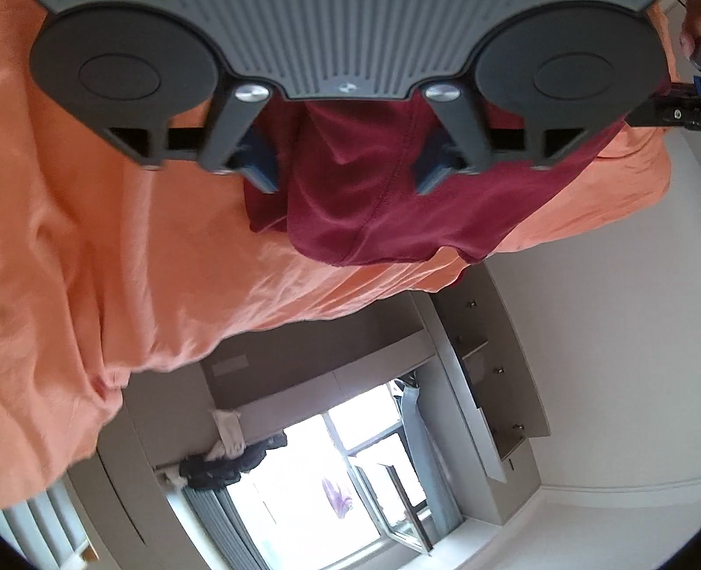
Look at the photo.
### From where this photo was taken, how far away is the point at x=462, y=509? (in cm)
approx. 202 cm

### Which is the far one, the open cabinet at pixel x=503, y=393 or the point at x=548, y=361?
the open cabinet at pixel x=503, y=393

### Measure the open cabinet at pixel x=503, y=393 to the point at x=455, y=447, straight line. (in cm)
approx. 56 cm

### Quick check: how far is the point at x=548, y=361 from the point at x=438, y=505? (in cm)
approx. 142 cm

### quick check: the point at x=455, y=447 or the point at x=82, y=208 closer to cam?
the point at x=82, y=208

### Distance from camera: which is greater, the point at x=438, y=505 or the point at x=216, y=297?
the point at x=438, y=505

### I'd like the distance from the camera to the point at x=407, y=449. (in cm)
approx. 228 cm

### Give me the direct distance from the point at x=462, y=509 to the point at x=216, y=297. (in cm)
approx. 291 cm

